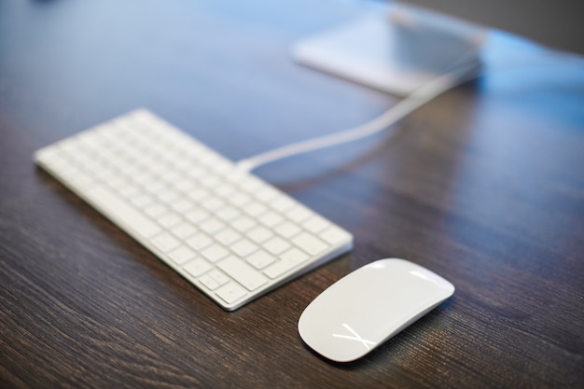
Ranking the white mouse and the white keyboard by distance from the camera, which comes out farther?
white keyboard
What is the depth value of the white cable at (368, 126)? Give it in centimetres.
79.7
Tell me how far into the scene the spacebar key at (120, 212) sits, measured from the camera. Give it in centimetres.
67.8
